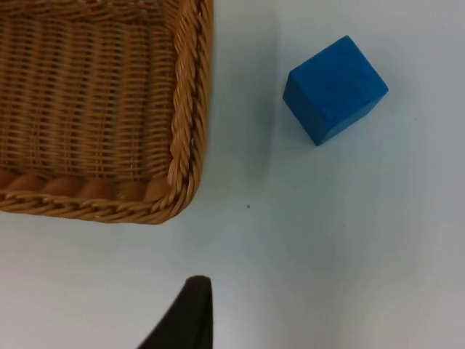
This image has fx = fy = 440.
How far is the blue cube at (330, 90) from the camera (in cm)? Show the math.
Physical size ≈ 6.6 cm
Edges: (295, 116), (369, 63)
Size in pixels = √((369 - 295)² + (116 - 63)²) = 91 px
Distance from the camera = focal length · physical size / size in pixels = 440 · 6.6 / 91 = 31.9 cm
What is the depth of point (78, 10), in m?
0.355
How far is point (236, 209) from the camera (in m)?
0.344
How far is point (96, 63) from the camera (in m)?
0.354
